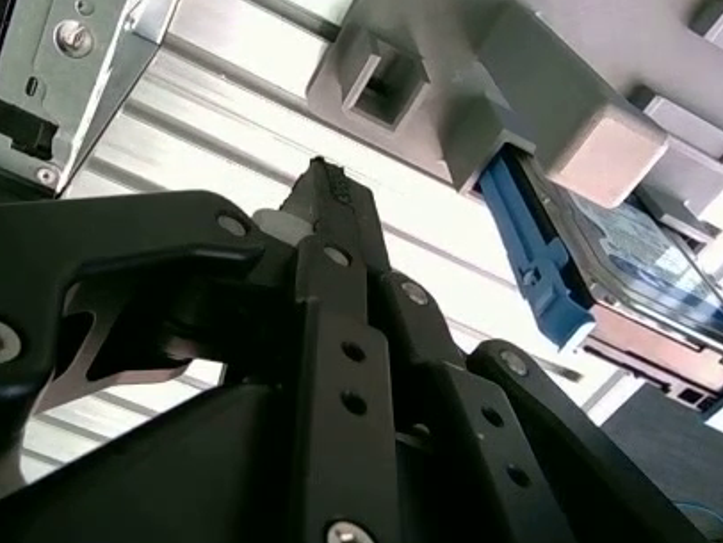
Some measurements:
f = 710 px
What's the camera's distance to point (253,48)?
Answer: 13.2 inches.
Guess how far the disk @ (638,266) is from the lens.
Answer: 11.1 inches.
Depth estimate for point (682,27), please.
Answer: 13.3 inches.
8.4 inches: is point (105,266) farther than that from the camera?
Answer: Nope.
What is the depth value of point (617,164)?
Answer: 8.7 inches.
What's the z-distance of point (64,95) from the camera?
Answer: 6.8 inches.
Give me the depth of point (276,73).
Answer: 13.5 inches.
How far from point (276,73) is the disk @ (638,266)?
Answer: 7.3 inches.
